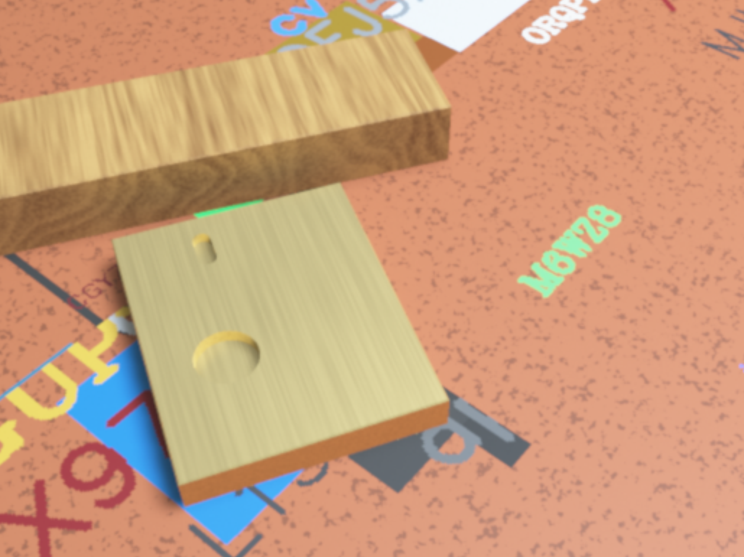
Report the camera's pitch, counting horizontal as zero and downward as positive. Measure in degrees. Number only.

48

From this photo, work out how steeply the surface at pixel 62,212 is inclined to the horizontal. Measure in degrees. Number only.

90

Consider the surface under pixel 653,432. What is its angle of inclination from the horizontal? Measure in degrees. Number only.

0

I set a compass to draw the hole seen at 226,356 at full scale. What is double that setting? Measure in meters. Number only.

0.021

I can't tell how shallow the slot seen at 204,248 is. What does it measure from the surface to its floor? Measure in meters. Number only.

0.004

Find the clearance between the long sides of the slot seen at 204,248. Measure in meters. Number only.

0.006

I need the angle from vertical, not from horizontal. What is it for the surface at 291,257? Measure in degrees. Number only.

90

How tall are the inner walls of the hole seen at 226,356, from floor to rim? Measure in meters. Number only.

0.005

